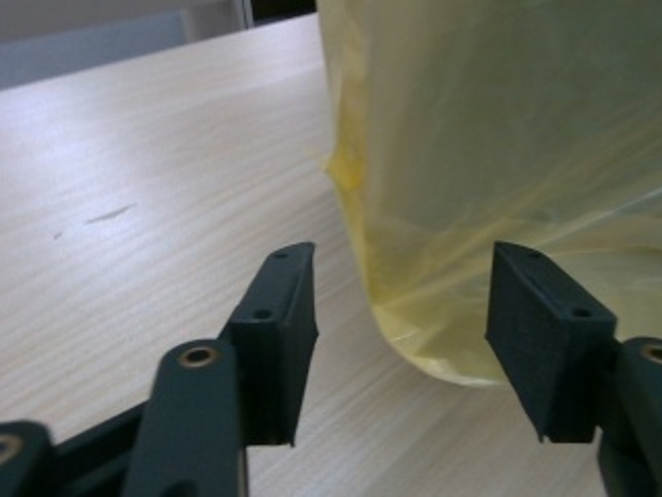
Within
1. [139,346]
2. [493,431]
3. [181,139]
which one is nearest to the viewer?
[493,431]

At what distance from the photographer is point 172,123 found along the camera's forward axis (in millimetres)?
325

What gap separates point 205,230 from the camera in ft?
0.81

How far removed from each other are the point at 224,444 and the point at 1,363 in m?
0.19

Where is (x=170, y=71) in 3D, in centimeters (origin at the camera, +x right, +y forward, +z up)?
(-13.5, 39.0, 15.0)

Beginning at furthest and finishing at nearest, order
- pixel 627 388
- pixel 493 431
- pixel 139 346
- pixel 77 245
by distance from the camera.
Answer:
pixel 77 245
pixel 139 346
pixel 493 431
pixel 627 388

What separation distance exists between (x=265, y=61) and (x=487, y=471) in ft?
1.21

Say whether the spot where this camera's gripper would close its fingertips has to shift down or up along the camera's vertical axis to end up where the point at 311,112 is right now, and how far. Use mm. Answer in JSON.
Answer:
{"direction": "up", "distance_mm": 107}

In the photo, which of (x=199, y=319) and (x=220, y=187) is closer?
(x=199, y=319)

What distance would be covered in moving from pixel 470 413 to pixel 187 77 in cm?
34.2

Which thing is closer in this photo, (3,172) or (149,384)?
(149,384)

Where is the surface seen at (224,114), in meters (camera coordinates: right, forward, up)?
(-0.077, 0.335, 0.098)

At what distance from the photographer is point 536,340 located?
7.8cm

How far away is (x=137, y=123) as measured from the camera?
327 mm

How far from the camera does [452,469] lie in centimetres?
15.7

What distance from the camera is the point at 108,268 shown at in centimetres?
22.8

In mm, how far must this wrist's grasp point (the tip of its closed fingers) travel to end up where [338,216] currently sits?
144

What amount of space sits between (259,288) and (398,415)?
0.11m

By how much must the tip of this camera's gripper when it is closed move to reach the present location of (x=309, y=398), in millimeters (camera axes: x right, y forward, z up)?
(-28, 66, -53)

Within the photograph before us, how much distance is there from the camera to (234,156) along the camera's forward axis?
295 millimetres

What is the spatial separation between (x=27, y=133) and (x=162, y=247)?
16.2cm

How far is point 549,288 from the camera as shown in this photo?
0.08m

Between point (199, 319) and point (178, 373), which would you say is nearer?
point (178, 373)

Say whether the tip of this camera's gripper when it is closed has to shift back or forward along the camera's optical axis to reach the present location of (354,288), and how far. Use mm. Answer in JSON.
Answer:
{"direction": "forward", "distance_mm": 104}

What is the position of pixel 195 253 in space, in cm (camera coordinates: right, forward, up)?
(-6.8, 23.4, -0.3)

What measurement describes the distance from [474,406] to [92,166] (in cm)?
26.1

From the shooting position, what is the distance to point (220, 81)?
0.37 meters
